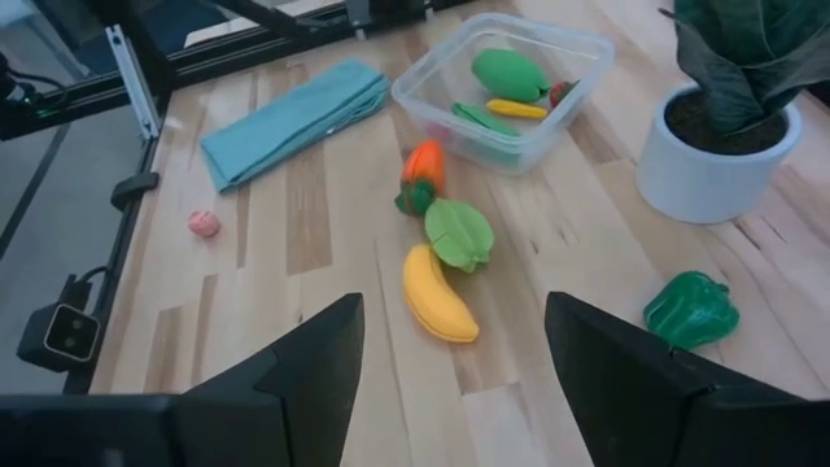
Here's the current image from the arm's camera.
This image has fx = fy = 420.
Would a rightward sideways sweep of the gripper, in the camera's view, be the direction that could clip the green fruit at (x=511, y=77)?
Yes.
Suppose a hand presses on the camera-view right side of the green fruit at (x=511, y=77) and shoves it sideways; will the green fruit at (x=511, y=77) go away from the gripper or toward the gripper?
Toward the gripper.
